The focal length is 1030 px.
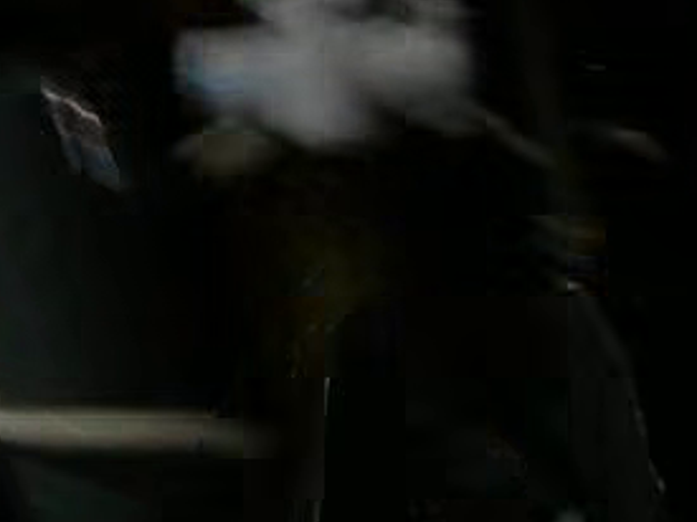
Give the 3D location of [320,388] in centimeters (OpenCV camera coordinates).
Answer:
(-0.2, 1.1, 9.0)

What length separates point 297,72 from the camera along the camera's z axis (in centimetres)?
32.2

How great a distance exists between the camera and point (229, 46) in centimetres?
33.0

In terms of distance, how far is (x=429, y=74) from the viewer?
31.6 centimetres

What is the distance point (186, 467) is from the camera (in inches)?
19.56

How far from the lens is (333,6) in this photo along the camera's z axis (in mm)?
318

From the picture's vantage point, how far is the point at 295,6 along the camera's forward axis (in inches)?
12.58

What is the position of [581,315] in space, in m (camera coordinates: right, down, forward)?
(0.021, 0.005, 0.093)

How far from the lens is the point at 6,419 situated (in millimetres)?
508

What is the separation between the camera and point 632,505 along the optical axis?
77mm

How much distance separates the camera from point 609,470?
81 millimetres

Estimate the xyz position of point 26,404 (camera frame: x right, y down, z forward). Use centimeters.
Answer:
(-15.0, 6.6, 50.0)
